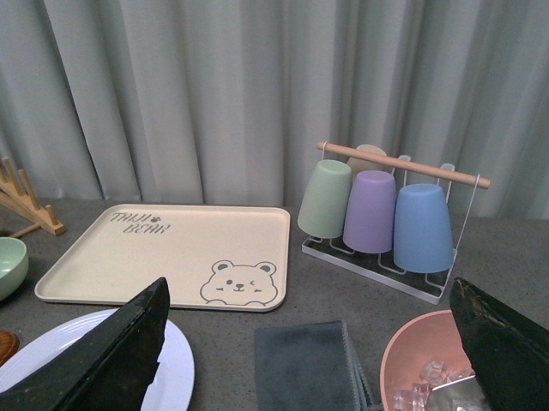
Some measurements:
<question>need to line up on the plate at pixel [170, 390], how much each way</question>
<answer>Translate 12.1 centimeters to the left and 28.1 centimeters down.</answer>
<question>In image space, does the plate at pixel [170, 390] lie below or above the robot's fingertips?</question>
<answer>The plate at pixel [170, 390] appears below the robot's fingertips in the 2D image.</answer>
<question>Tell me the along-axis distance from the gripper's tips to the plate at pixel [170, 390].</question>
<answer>That'd be 14.2 centimeters.</answer>
